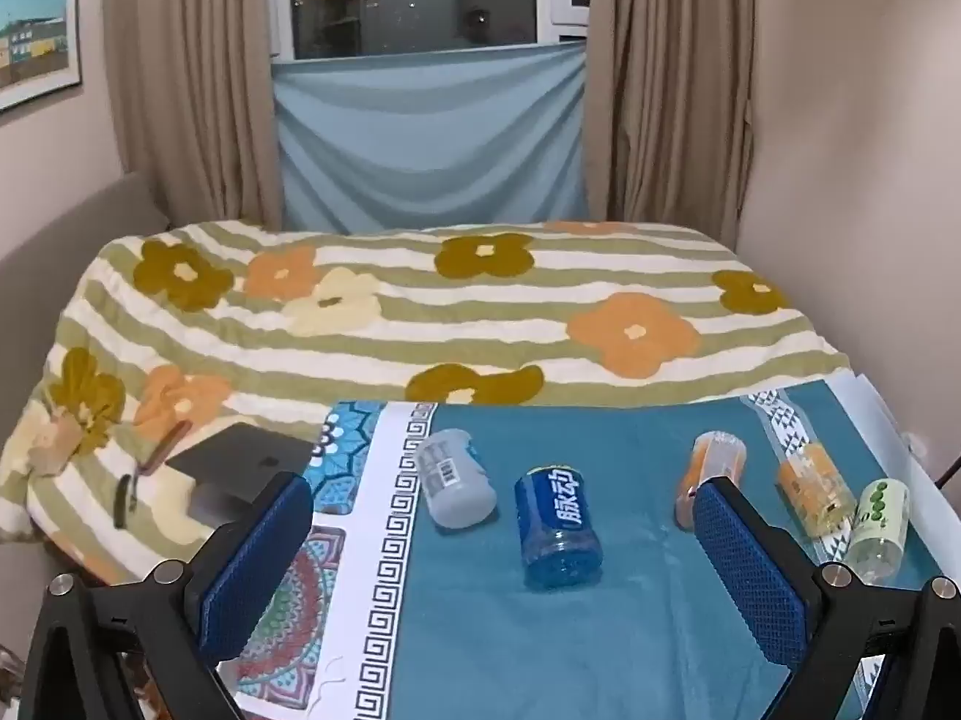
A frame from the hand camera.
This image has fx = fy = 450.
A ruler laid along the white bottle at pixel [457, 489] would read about 90 mm.
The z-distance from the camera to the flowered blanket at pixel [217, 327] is 949 mm.
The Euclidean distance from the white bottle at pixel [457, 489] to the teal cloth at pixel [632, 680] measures 215 mm.
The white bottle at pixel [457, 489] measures 55 mm across.
